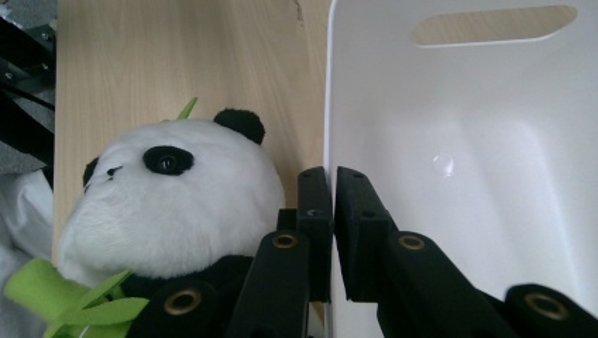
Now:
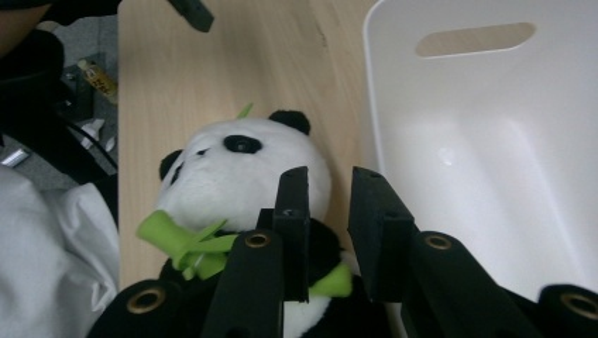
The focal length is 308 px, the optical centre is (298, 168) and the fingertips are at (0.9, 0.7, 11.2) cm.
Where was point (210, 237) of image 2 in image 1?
[101, 301]
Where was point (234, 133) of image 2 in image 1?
[160, 144]
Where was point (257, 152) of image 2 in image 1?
[184, 174]
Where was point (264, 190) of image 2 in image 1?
[187, 227]
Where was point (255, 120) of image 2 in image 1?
[193, 124]
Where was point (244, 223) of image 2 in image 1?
[161, 268]
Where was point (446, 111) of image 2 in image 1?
[444, 110]
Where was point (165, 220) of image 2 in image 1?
[45, 273]
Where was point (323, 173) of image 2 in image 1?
[273, 196]
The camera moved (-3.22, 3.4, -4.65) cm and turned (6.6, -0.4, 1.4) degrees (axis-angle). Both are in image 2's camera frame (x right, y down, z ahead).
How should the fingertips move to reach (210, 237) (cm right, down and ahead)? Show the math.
Same point in image 1: (101, 301)
Lens distortion: small
Corrected for the turn = (101, 301) rotated by (-6.6, 0.4, -1.4) degrees = (96, 350)
Disparity in x = 96 - 210 = -114 px
Pixels from centre = 96 - 298 = -202 px
Depth = (focal length · move right - pixels from centre · move ahead) / disparity = (308 · (-3.22) - (-202) · (-4.65)) / (-114) = (-991.76 - 939.3) / (-114) = -1931.06 / (-114) = 16.9 cm
Right of the camera = (x - centre x) · depth / focal length = (210 - 298) · 16.9 / 308 = -4.8 cm
Down from the camera = (y - centre y) · depth / focal length = (237 - 168) · 16.9 / 308 = 3.8 cm
Offset = (right, down, depth) - fingertips = (-4.8, 3.8, 16.9) - (0.9, 0.7, 11.2) = (-5.7, 3.1, 5.7) cm
Is that point where the fingertips would close? no
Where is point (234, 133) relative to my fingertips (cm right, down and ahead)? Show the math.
Same point in image 1: (160, 144)
Lens distortion: small
Corrected for the turn = (160, 144) rotated by (-6.6, 0.4, -1.4) degrees = (163, 183)
Disparity in x = 163 - 234 = -71 px
Pixels from centre = 163 - 298 = -135 px
Depth = (focal length · move right - pixels from centre · move ahead) / disparity = (308 · (-3.22) - (-135) · (-4.65)) / (-71) = (-991.76 - 627.75) / (-71) = -1619.51 / (-71) = 22.8 cm
Right of the camera = (x - centre x) · depth / focal length = (234 - 298) · 22.8 / 308 = -4.7 cm
Down from the camera = (y - centre y) · depth / focal length = (133 - 168) · 22.8 / 308 = -2.6 cm
Offset = (right, down, depth) - fingertips = (-4.7, -2.6, 22.8) - (0.9, 0.7, 11.2) = (-5.6, -3.3, 11.6) cm
Is that point where the fingertips would close? no
